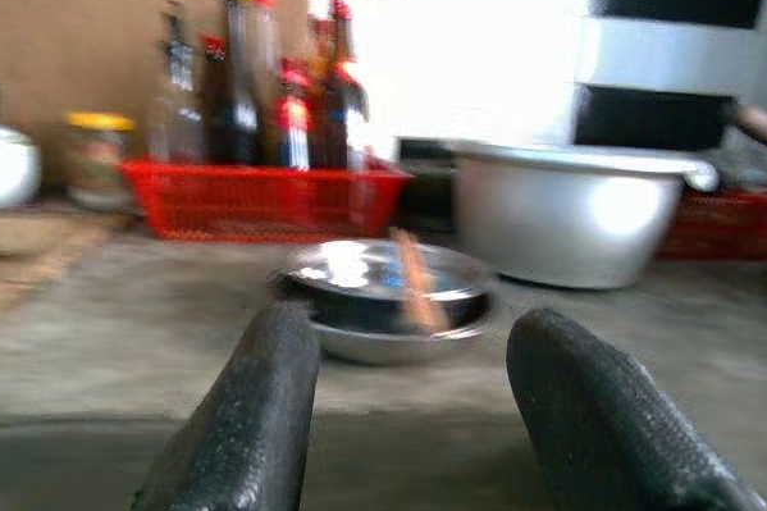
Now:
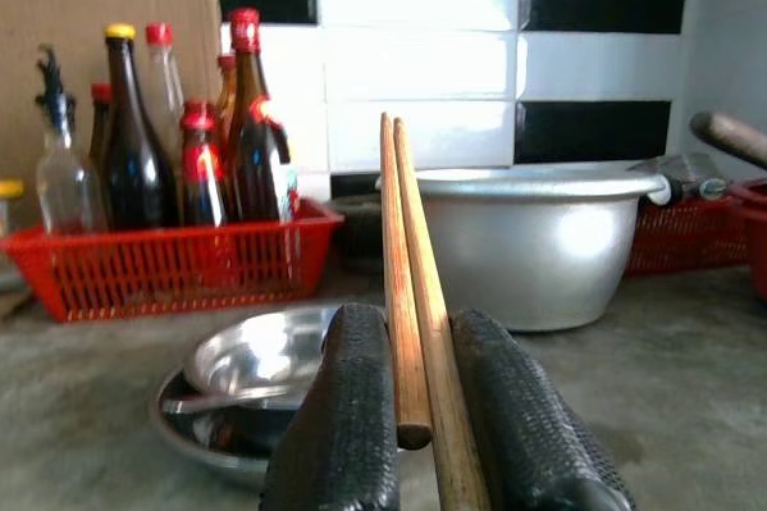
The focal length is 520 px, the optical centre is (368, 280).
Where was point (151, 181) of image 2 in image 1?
[249, 125]
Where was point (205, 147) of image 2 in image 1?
[298, 101]
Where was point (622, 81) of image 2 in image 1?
[690, 73]
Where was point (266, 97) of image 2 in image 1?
[354, 60]
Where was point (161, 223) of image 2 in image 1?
[253, 163]
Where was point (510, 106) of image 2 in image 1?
[576, 89]
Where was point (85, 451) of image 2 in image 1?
[204, 324]
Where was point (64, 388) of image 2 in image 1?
[178, 284]
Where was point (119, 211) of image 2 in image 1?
[219, 149]
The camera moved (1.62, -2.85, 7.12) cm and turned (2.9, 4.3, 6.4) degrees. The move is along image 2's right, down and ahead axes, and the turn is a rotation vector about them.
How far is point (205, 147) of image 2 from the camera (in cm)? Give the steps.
Same point in image 1: (298, 101)
Lens distortion: small
Corrected for the turn = (298, 101) rotated by (-2.9, -4.3, -6.4) degrees = (241, 139)
Disparity in x = 241 - 205 = 36 px
Pixels from centre = 241 - 368 = -127 px
Depth = (focal length * move right - pixels from centre * move ahead) / disparity = (520 * 1.62 - (-127) * 7.12) / 36 = (842.4 - (-904.24)) / 36 = 1746.64 / 36 = 48.5 cm
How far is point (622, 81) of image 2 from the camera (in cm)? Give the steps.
Same point in image 1: (690, 73)
Lens distortion: small
Corrected for the turn = (690, 73) rotated by (-2.9, -4.3, -6.4) degrees = (611, 80)
Disparity in x = 611 - 622 = -11 px
Pixels from centre = 611 - 368 = 243 px
Depth = (focal length * move right - pixels from centre * move ahead) / disparity = (520 * 1.62 - 243 * 7.12) / (-11) = (842.4 - 1730.16) / (-11) = -887.76 / (-11) = 80.7 cm
